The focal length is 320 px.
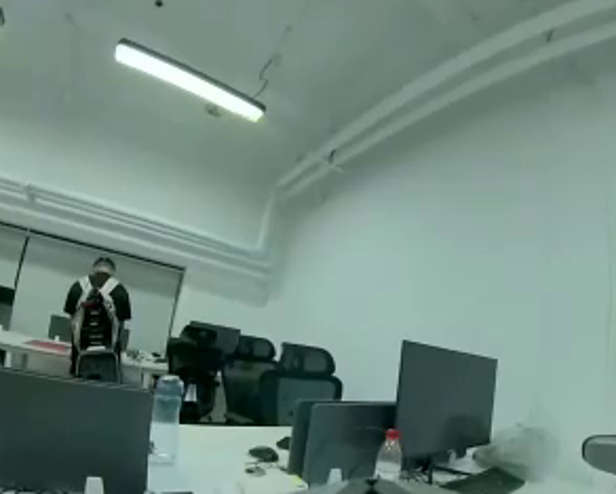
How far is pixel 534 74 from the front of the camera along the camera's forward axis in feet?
5.659

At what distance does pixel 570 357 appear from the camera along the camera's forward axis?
102.1 cm

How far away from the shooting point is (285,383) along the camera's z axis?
5.050 feet

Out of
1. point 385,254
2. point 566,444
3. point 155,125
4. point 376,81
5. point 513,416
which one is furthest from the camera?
point 155,125

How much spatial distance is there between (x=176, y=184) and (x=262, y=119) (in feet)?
3.961

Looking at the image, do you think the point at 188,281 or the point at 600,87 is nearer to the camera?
the point at 600,87

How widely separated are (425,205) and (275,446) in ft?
5.999

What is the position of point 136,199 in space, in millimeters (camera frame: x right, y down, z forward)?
(-1860, -563, 3430)

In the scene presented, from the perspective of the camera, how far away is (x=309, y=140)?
351.5 centimetres

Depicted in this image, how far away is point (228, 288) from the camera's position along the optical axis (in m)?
3.873

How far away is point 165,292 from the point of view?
363.9cm

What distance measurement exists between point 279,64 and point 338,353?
2538 mm

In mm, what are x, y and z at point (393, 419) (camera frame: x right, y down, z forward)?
(263, 543, 883)

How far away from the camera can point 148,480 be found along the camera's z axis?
0.651 m

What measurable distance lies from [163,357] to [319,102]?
312.5 cm

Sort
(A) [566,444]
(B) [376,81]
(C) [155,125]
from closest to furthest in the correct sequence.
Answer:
(A) [566,444], (B) [376,81], (C) [155,125]

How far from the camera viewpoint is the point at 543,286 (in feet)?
4.146

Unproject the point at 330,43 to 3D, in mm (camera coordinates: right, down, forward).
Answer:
(126, -1643, 2466)

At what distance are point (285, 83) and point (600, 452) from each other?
3313mm

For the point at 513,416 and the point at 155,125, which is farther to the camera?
the point at 155,125

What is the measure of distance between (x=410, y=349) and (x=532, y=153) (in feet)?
4.888

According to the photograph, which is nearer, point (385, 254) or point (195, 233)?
point (385, 254)

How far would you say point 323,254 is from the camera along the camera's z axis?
10.381 feet
